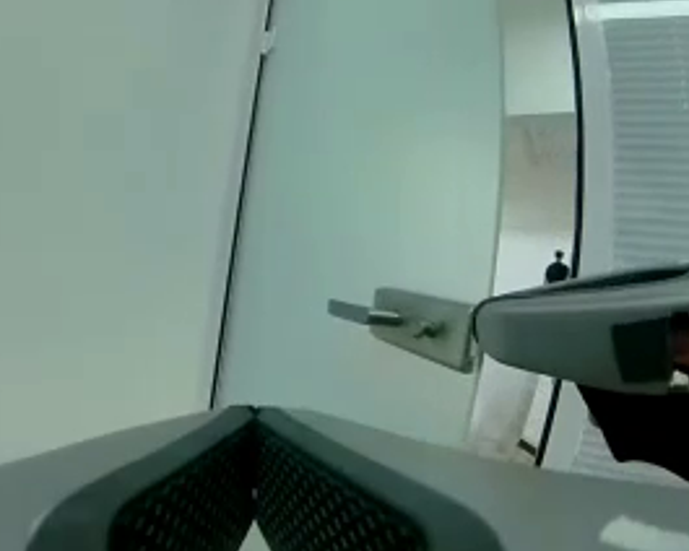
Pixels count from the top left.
the surface at column 302, row 201 depth (from camera) (cm): 94.2
point-to-point distance the surface at column 542, row 461–the surface at column 191, row 71 (cm): 122.3
real distance the surface at column 170, row 300 to the surface at column 29, row 396 (cm): 43.9
farther one between the surface at column 29, row 396 and the surface at column 191, row 71: surface at column 191, row 71
the surface at column 292, row 115 camera depth (cm): 97.2
less depth (the surface at column 274, row 320 vs the surface at column 542, row 461): surface at column 542, row 461
Euclidean distance the surface at column 274, row 320 to the surface at column 302, row 201 (cm): 30.8
